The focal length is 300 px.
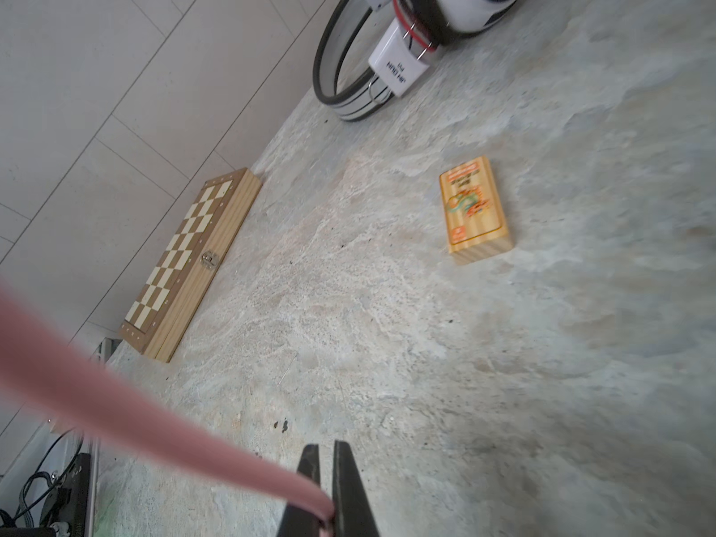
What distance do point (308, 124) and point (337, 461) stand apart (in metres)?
0.406

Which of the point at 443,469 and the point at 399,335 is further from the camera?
the point at 399,335

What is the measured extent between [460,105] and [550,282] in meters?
0.160

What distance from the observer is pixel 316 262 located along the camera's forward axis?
0.833 ft

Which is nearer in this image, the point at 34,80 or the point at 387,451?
the point at 387,451

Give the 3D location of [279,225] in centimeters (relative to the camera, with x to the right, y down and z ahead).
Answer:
(-8.6, -4.2, 32.1)

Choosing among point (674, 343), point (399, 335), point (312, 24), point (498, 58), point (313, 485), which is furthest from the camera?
point (312, 24)

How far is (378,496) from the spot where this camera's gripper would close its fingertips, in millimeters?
70

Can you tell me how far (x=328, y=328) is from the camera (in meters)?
0.210

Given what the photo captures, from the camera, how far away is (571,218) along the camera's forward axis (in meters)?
0.161

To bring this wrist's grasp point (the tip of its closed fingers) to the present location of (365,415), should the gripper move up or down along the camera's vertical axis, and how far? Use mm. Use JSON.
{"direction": "down", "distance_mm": 20}

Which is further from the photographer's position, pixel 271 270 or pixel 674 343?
pixel 271 270

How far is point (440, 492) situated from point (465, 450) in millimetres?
20

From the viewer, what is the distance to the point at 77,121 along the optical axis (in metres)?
0.374

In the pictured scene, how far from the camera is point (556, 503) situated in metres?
0.111

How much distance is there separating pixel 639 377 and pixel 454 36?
27.2 cm

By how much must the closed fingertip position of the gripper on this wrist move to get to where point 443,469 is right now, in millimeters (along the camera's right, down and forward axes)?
(48, 27, 42)

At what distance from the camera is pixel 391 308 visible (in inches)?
7.45

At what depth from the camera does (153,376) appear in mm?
315

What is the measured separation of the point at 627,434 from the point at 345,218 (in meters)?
0.205

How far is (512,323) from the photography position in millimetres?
150

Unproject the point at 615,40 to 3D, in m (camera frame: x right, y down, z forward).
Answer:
(0.148, -0.124, 0.203)

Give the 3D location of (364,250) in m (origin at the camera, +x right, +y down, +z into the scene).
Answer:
(0.003, -0.011, 0.230)

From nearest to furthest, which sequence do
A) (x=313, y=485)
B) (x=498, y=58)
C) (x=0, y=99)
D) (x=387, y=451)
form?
(x=313, y=485) → (x=387, y=451) → (x=498, y=58) → (x=0, y=99)

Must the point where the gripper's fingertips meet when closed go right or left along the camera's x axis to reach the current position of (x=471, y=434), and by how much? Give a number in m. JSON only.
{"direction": "right", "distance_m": 0.060}

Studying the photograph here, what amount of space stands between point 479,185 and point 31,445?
724mm

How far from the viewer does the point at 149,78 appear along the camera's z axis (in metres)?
0.406
